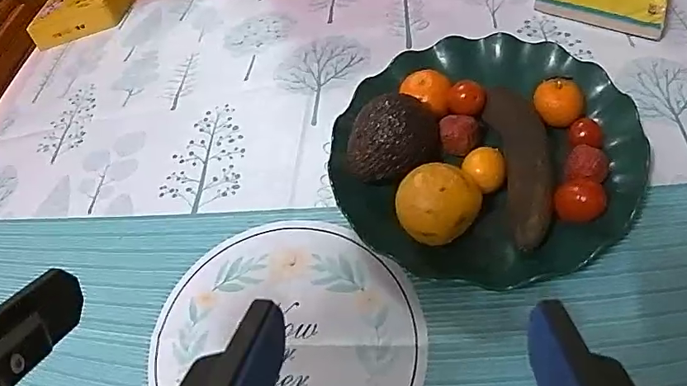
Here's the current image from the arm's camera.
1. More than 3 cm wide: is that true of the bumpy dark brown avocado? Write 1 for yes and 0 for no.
1
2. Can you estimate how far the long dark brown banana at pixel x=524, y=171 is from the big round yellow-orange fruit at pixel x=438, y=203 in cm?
6.6 cm or so.
